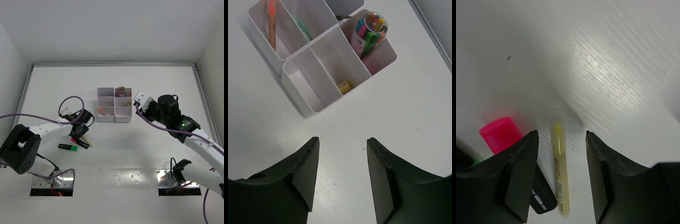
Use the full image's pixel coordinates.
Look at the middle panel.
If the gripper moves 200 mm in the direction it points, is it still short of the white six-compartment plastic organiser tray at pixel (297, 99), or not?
no
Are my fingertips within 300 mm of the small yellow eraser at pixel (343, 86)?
yes
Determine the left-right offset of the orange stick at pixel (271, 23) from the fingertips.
113 mm left
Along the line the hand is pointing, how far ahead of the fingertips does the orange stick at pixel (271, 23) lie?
roughly 218 mm
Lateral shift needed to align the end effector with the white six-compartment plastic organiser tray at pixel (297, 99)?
80 mm left
